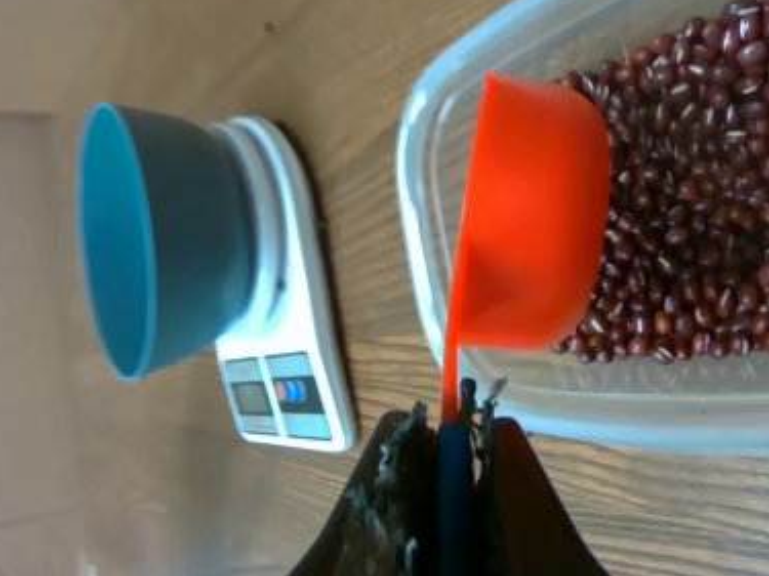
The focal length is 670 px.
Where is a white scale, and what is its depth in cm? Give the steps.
Position in the image: (279, 361)
Opposite edges: (236, 117), (296, 446)
Size in the image = √((296 − 236)² + (446 − 117)²) = 334 px
Physical size ≈ 21.4 cm
Distance = focal length × physical size ÷ size in the image = 670 × 21.4 ÷ 334 = 42.9 cm
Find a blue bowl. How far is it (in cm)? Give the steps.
Position in the image: (160, 191)
Opposite edges: (157, 113), (175, 361)
Size in the image = √((175 − 157)² + (361 − 113)²) = 249 px
Physical size ≈ 13.9 cm
Distance = focal length × physical size ÷ size in the image = 670 × 13.9 ÷ 249 = 37.4 cm
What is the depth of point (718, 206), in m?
0.184
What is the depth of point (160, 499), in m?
0.706
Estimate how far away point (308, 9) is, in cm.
41.0
